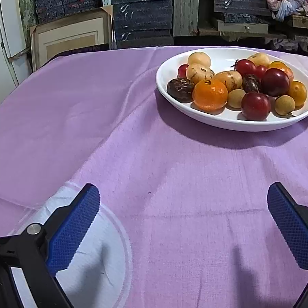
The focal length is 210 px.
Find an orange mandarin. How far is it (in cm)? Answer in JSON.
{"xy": [209, 95], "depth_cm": 26.4}
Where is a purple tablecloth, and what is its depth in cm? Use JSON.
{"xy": [183, 166], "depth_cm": 22.3}
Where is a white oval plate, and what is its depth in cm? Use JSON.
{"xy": [255, 124], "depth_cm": 22.0}
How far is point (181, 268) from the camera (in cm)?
13.7
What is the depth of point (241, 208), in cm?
17.8
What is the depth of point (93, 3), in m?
1.158
